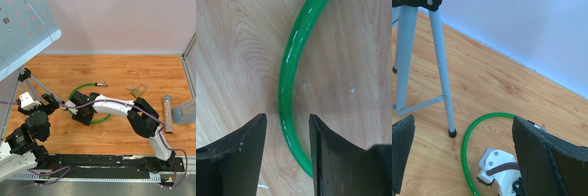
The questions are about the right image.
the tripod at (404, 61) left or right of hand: Left
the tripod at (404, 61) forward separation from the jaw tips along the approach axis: 13 centimeters
